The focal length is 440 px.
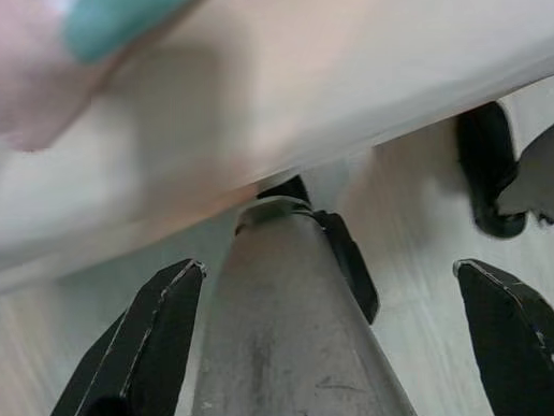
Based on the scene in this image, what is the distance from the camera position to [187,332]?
10.5cm

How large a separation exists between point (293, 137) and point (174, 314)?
9.5cm

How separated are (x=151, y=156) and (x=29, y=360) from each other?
576 mm

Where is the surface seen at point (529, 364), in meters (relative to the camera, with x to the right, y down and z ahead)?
(0.046, 0.029, 0.077)

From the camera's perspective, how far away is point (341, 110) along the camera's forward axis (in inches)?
6.45

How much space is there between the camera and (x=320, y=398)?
0.128 m

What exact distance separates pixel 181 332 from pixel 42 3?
0.291 ft

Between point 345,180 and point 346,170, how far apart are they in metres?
0.013

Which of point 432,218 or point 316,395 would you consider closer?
point 316,395

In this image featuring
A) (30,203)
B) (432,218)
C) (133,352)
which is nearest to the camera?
(133,352)

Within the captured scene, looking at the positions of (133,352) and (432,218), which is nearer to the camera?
(133,352)

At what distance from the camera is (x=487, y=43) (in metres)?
0.153

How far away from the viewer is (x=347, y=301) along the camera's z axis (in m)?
0.180

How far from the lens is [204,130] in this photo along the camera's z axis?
162mm

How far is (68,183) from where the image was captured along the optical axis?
0.543 feet

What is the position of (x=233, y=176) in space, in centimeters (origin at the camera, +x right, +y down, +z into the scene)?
(-1.7, -1.3, 17.7)

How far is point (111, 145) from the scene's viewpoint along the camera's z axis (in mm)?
160

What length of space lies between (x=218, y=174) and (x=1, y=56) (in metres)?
0.080

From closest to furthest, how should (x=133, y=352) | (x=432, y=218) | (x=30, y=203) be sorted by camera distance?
(x=133, y=352) < (x=30, y=203) < (x=432, y=218)

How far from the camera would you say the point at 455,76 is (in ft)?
0.529

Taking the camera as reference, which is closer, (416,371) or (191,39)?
(191,39)

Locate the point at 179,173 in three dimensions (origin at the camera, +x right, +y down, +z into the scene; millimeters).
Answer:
(-38, -13, 172)
